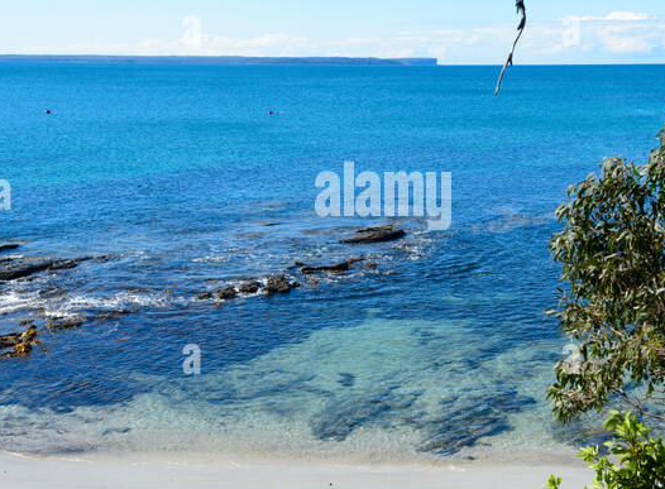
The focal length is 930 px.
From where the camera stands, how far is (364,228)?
4881cm

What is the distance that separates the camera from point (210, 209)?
57.0 meters

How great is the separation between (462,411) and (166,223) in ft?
103

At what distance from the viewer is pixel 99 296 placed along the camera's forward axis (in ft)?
118

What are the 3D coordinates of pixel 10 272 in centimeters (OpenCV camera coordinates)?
(-1350, 119, 3995)

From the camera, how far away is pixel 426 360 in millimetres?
28106

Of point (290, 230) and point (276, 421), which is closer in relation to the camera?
point (276, 421)

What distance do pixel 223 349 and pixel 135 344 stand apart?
115 inches

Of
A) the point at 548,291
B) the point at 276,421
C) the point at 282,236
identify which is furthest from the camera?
the point at 282,236

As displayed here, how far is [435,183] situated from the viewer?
67.6m

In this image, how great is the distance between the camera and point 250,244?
150 ft

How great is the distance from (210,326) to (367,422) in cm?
968

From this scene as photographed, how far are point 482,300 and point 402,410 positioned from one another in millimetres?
10445

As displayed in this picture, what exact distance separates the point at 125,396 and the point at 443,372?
9074 millimetres

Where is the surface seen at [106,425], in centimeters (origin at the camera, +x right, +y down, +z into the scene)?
(-585, 472, 2451)

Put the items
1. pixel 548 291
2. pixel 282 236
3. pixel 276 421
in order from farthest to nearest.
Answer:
1. pixel 282 236
2. pixel 548 291
3. pixel 276 421

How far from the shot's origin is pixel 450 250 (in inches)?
1692

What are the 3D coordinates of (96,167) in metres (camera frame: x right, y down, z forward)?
(-19.66, -6.44, 79.24)

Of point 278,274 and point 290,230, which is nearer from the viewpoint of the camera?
point 278,274

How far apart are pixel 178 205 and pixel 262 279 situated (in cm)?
2202

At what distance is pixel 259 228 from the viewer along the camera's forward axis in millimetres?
50306

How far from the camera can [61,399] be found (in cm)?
2607
